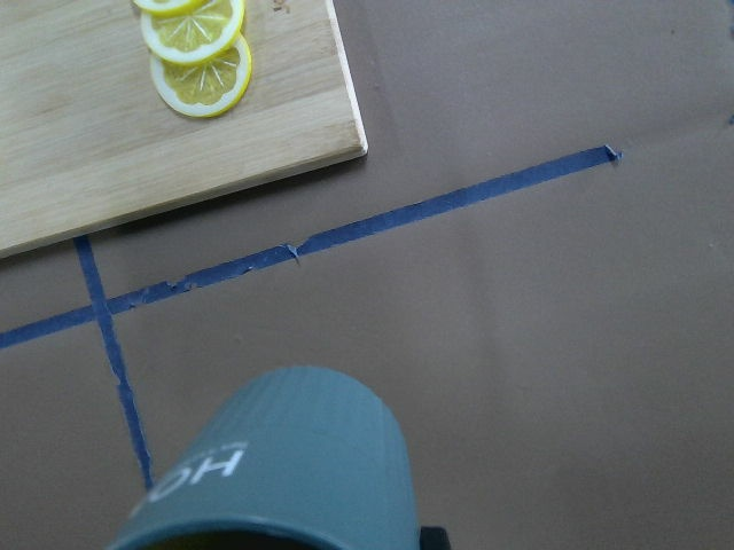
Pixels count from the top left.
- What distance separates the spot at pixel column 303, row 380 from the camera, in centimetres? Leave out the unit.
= 14.6
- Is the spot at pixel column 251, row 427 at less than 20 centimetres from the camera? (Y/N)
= Y
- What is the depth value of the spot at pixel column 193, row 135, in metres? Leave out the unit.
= 0.306
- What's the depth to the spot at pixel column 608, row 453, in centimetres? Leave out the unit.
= 29.6
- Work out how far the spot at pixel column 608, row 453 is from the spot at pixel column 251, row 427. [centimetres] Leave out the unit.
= 24.5
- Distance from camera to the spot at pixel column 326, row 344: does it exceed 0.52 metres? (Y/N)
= N
